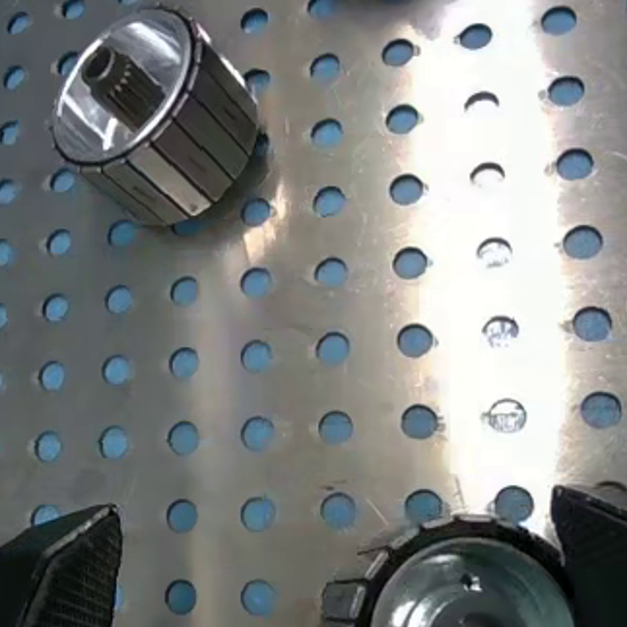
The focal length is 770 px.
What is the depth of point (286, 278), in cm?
15.3
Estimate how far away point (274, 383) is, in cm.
14.9
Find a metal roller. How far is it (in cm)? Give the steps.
Position in the image: (154, 115)
Endpoints: (87, 48), (227, 188)
Size in the image = sqrt((227 - 87)^2 + (188 - 48)^2) = 198 px
True size ≈ 3.7 cm
Depth = focal length * true size / size in the image = 770 * 3.7 / 198 = 14.4 cm
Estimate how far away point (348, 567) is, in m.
0.136
